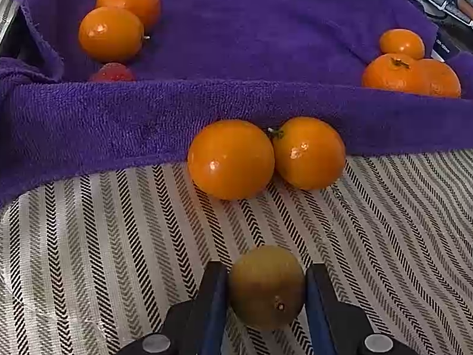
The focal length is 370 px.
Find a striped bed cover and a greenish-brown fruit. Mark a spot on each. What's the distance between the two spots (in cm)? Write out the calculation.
Striped bed cover: pixel (31, 274), depth ≈ 10.8 cm
Greenish-brown fruit: pixel (267, 295), depth ≈ 10.9 cm
Offset across the image ≈ 8.3 cm
Depth offset = 10.9 - 10.8 = 0.1 cm
Total distance = √(offset across the image² + depth offset²) = √(8.3² + 0.1²) = 8.3 cm
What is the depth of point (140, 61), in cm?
18.9
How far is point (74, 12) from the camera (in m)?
0.200
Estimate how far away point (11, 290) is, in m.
0.102
